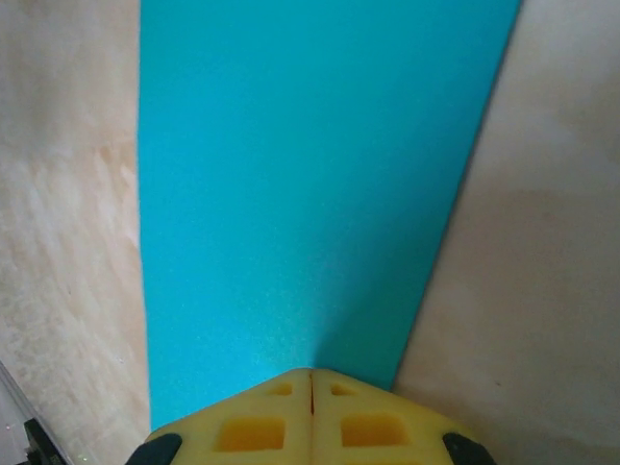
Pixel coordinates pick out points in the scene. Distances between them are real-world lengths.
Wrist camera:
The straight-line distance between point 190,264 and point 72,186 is 0.096 m.
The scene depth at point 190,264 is 0.122 m.
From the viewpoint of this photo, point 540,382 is 0.064 m away.
